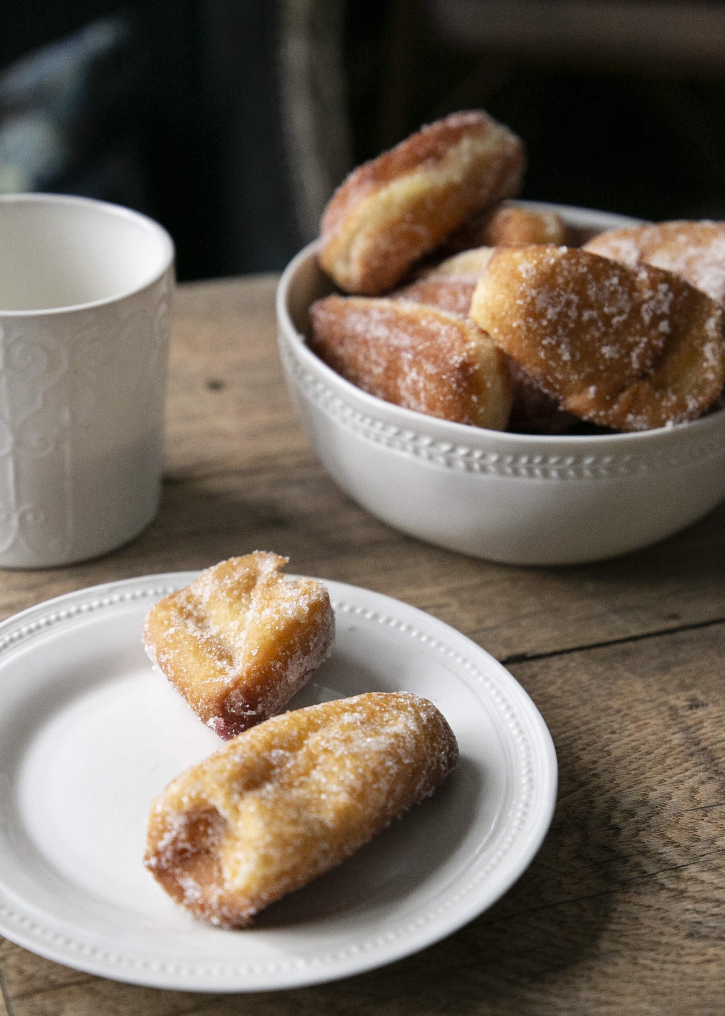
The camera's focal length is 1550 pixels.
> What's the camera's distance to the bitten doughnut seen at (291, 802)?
Its depth is about 42cm.
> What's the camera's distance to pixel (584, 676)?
Its depth is about 55cm.
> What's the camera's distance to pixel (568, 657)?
Its depth is about 56cm.
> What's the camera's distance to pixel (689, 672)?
Its depth is about 56cm.
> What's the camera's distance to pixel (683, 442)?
Its depth is about 56cm.
